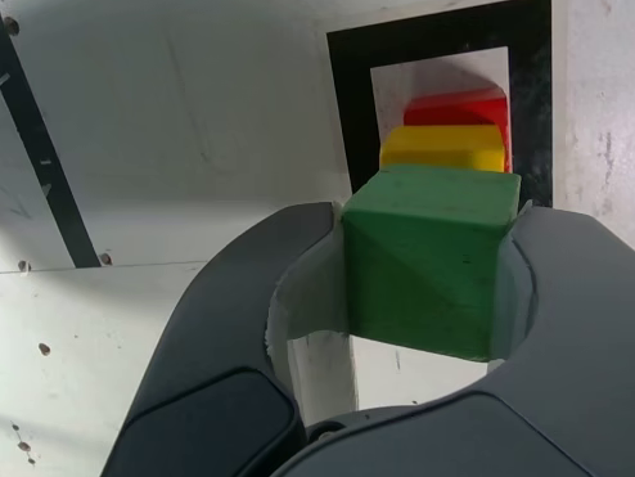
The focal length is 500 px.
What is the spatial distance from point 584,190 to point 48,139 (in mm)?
291

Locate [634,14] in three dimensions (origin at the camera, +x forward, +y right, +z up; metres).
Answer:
(0.199, 0.130, 0.091)

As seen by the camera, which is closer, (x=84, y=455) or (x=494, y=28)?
(x=494, y=28)

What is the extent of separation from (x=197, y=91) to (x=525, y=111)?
16.1cm

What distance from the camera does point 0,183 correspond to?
320mm

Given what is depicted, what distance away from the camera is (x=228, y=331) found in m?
0.08

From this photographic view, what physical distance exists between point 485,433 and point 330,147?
21.0 cm

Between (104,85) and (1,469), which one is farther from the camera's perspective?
(1,469)

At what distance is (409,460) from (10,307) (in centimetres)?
38.2

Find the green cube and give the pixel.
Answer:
(423,257)

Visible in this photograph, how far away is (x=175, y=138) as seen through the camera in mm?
276

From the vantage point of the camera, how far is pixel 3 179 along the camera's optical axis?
31.8cm

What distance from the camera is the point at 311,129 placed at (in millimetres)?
254

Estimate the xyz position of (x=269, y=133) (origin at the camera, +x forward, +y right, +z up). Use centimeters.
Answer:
(26.1, -2.4, 5.4)

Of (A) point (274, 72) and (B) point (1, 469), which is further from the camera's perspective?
(B) point (1, 469)

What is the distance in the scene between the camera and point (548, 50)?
213mm

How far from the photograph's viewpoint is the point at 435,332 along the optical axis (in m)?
0.12

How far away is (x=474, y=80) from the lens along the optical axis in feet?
0.74
